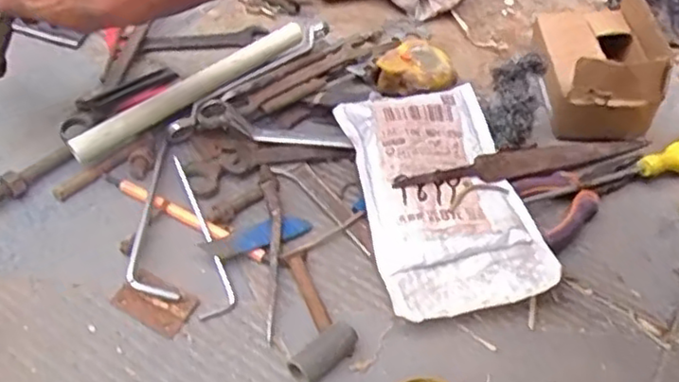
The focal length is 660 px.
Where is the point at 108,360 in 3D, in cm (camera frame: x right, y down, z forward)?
(-14.5, 10.7, 41.4)

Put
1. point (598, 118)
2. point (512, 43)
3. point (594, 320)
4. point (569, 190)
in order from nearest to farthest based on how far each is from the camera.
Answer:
point (594, 320) → point (569, 190) → point (598, 118) → point (512, 43)

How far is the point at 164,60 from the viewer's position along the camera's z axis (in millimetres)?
603

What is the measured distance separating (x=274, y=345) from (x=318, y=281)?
2.44 inches

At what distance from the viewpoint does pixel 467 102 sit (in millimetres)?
546

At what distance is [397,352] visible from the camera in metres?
0.443

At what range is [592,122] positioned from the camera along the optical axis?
594 mm

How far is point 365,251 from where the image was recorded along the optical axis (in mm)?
498

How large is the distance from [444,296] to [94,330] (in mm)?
235

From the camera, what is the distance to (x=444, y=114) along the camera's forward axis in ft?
1.731

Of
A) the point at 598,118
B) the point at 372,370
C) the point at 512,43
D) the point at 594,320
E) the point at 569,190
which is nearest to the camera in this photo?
the point at 372,370

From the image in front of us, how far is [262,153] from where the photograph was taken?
53.0cm

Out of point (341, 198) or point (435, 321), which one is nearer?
point (435, 321)

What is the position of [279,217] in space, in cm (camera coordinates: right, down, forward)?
(-4.4, 2.0, 48.6)

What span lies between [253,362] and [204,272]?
73 mm

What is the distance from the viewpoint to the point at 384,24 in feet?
2.227

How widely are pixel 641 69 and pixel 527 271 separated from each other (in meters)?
0.202

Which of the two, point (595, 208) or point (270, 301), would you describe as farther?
point (595, 208)

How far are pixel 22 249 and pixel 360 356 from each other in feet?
0.797

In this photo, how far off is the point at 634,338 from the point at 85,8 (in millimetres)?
426

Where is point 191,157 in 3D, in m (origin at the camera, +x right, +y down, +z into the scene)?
(-0.116, -0.027, 0.519)

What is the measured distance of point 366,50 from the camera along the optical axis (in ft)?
2.065

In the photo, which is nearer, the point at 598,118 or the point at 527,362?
the point at 527,362
